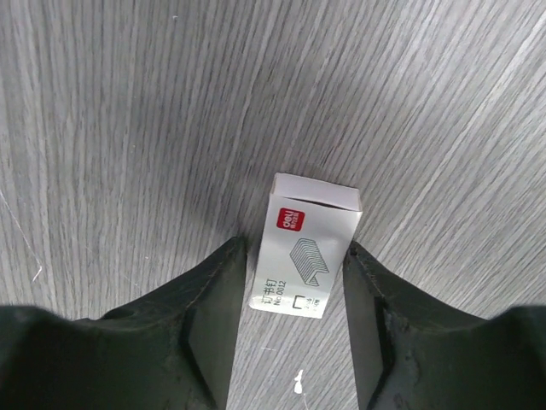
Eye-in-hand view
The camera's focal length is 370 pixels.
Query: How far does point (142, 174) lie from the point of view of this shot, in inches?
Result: around 5.5 inches
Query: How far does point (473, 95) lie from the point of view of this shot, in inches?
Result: around 4.3 inches
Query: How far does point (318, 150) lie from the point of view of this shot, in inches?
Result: around 5.0 inches
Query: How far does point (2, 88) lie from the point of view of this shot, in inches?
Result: around 5.0 inches
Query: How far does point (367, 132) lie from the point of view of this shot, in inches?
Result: around 4.7 inches
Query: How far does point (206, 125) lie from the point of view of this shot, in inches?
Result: around 4.9 inches
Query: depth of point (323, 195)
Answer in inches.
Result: around 4.9 inches
